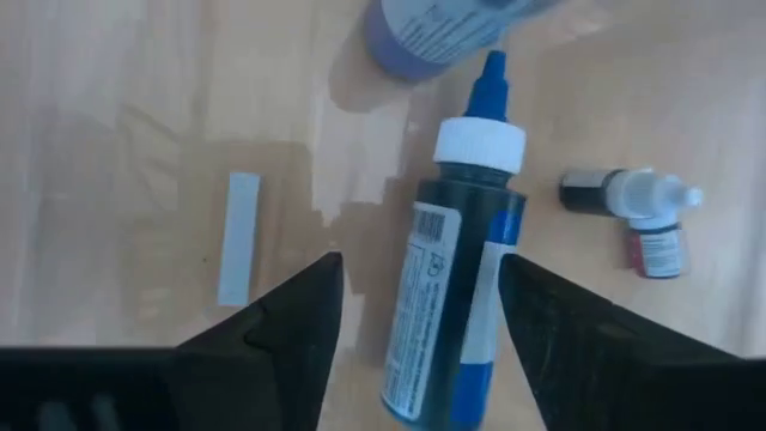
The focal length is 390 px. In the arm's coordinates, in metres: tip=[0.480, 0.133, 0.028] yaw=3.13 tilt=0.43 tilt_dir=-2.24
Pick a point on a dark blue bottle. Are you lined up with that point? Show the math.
Dark blue bottle: at (455, 301)
Where the gripper would land: (415, 278)
Error right in the image ≈ 0.010 m
Error up in the image ≈ -0.006 m
Image right, in the arm's axes = (cos(yaw), sin(yaw)) = (cos(3.13), sin(3.13)) = (-1.000, 0.012)
Image up, in the arm's axes = (-sin(yaw), cos(yaw)) = (-0.012, -1.000)
Move = error right * image right + error up * image up = 0.010 * (-1.000, 0.012) + (-0.006) * (-0.012, -1.000) = (-0.010, 0.006) m
Target = tip + move = (0.480, 0.133) + (-0.010, 0.006) = (0.470, 0.139) m
Length of the move = sqrt((-0.010)^2 + 0.006^2) = 0.012 m
Lined up (within 0.02 m)? 0.012 < 0.02, so yes
